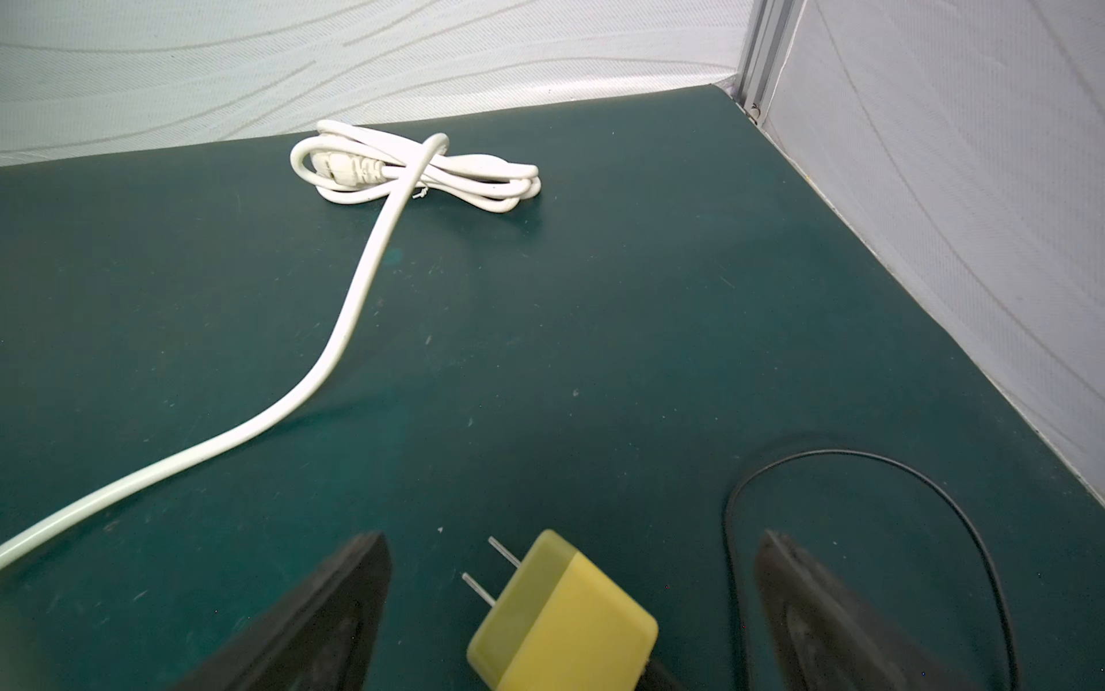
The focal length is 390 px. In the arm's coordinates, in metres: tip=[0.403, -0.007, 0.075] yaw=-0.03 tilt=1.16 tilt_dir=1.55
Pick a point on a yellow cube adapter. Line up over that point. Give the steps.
Yellow cube adapter: at (561, 634)
Going straight down, the gripper lands at: (560, 588)
Gap right in the image: about 0.000 m
Gap up in the image: about -0.011 m
Image right, in the arm's axes = (cos(yaw), sin(yaw)) = (cos(-0.03), sin(-0.03)) = (1.000, -0.030)
Image up, in the arm's axes = (-sin(yaw), cos(yaw)) = (0.030, 1.000)
Move = gap right * image right + gap up * image up = 0.000 * (1.000, -0.030) + (-0.011) * (0.030, 1.000) = (0.000, -0.011) m
Target = tip + move = (0.403, -0.007) + (0.000, -0.011) = (0.403, -0.018) m
Distance to move = sqrt(0.000^2 + (-0.011)^2) = 0.011 m
Already lined up (within 0.02 m)? 0.011 < 0.02, so yes
